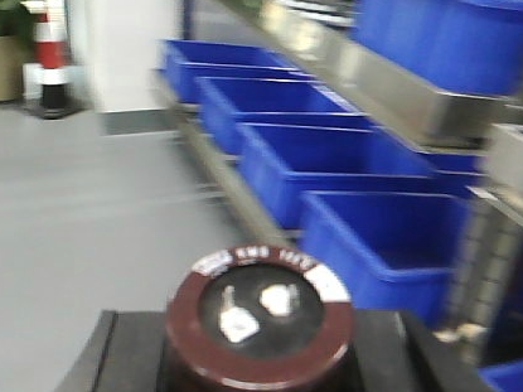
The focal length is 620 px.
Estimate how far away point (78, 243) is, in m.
2.03
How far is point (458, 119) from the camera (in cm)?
98.4
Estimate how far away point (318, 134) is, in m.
1.87
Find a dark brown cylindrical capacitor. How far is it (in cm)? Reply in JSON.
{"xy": [260, 319], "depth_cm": 10.7}
